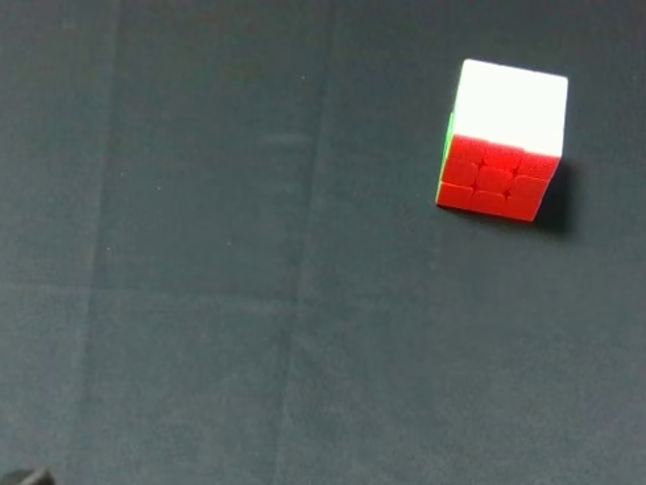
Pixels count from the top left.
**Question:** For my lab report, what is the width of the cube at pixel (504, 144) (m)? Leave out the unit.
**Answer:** 0.058

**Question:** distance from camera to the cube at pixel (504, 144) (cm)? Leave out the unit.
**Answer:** 39.9

